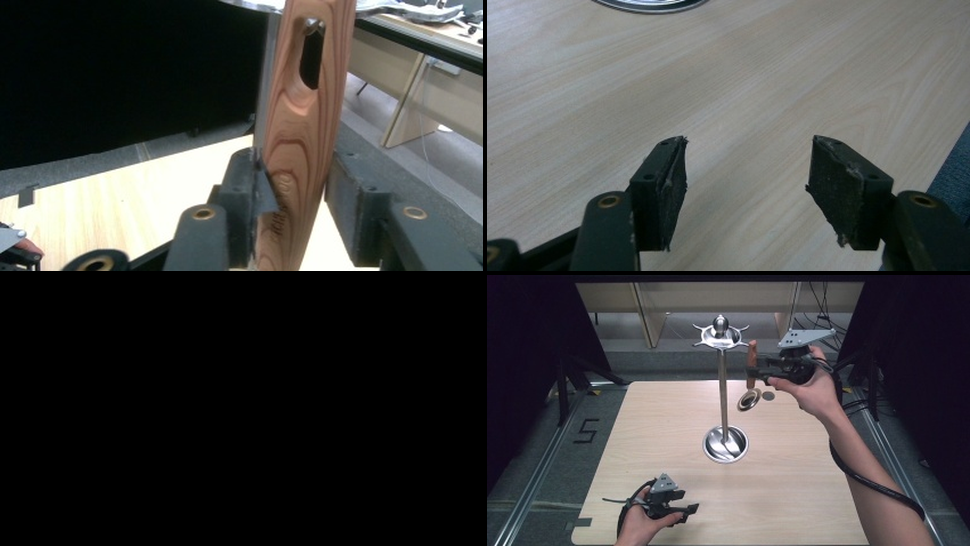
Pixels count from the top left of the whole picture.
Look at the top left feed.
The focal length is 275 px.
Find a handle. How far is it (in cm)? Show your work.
Location: (303, 126)
Opposite edges: (264, 134), (333, 143)
Apparent size = sqrt((333 - 264)^2 + (143 - 134)^2) = 70 px
Actual size: about 2.3 cm
Distance = focal length * actual size / apparent size = 275 * 2.3 / 70 = 9.0 cm
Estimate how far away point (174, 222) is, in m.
0.460
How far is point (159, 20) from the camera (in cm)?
100.9
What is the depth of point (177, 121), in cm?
131.4
